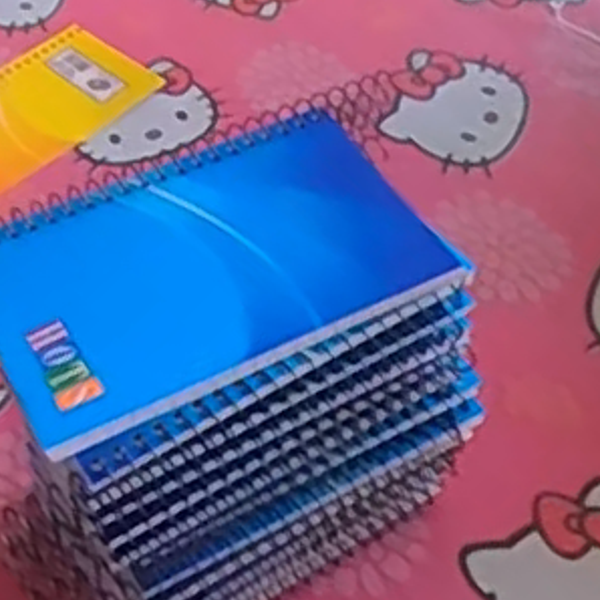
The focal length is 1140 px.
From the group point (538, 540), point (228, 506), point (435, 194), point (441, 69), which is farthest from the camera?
point (441, 69)

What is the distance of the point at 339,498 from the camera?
1.269ft

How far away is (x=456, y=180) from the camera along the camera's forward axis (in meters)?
0.568

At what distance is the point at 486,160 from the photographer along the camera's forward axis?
0.579 metres

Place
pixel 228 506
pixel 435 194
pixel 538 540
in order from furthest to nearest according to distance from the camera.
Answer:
pixel 435 194, pixel 538 540, pixel 228 506

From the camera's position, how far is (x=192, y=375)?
0.311 metres

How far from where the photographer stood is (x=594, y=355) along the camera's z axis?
1.649 feet

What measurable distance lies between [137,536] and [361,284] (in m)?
0.097

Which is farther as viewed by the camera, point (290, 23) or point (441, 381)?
point (290, 23)

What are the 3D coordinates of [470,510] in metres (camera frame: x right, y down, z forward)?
(0.063, 0.078, 0.452)

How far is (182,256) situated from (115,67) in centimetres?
30.9

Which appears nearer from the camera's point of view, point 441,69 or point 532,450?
point 532,450

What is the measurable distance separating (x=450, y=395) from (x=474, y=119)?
243 millimetres

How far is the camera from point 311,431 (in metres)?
0.353

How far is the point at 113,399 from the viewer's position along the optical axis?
0.308 metres

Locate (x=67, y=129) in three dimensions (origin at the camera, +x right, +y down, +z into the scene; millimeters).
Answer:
(-123, -90, 593)

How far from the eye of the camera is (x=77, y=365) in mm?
314

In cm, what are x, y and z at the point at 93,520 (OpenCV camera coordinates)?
(-5.7, 6.1, 31.9)

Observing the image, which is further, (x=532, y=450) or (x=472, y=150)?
(x=472, y=150)

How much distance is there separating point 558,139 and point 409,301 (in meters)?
0.280

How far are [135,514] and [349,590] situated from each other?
13.1 centimetres

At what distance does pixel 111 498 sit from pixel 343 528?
0.385 ft

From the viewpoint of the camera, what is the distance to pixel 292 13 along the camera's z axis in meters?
0.653
